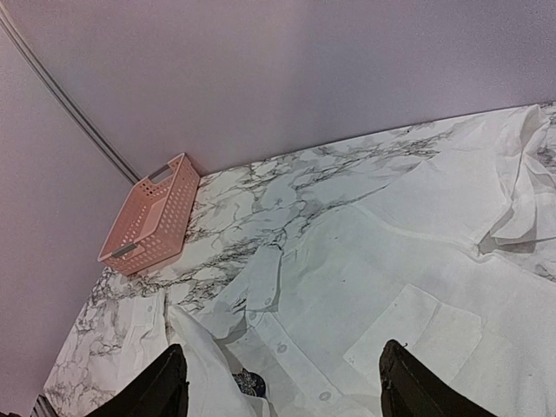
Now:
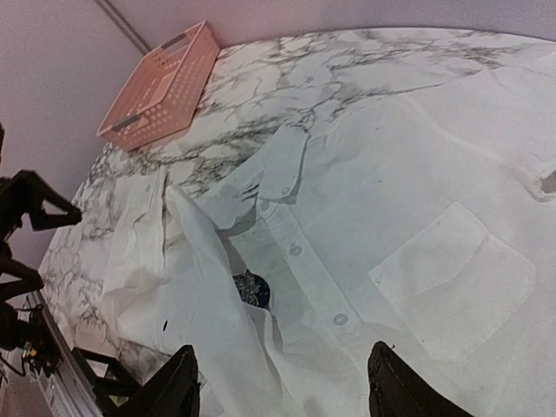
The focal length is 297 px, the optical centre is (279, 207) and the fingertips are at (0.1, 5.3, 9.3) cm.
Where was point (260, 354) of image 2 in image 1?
out of view
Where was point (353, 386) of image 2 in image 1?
out of view
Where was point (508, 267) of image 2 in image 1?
[458, 325]
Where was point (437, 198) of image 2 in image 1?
[392, 284]
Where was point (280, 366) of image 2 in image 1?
out of view
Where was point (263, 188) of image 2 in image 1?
[249, 302]
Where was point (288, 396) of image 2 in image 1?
out of view
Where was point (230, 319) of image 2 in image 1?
[233, 407]
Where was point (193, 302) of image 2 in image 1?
[201, 399]
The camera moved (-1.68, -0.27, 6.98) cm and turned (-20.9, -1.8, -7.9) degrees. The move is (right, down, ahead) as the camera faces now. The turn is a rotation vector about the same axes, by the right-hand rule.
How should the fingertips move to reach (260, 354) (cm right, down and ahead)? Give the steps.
Match in image 1: out of view, so can't triangulate
Estimated depth ≈ 20.3 cm
Right of the camera ≈ -1.4 cm
Down from the camera ≈ 11.1 cm
Offset = (right, down, depth) - fingertips = (-1.4, 11.1, 20.3) - (0.1, 5.3, 9.3) = (-1.5, 5.8, 11.0) cm
Would closing now pinch that exact spot? no
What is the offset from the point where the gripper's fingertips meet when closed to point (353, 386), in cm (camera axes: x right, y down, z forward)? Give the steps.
Match in image 1: out of view, so can't triangulate
Estimated depth ≈ 20.0 cm
Right of the camera ≈ 5.8 cm
Down from the camera ≈ 14.1 cm
Offset = (right, down, depth) - fingertips = (5.8, 14.1, 20.0) - (0.1, 5.3, 9.3) = (5.7, 8.8, 10.7) cm
Would closing now pinch that exact spot? no
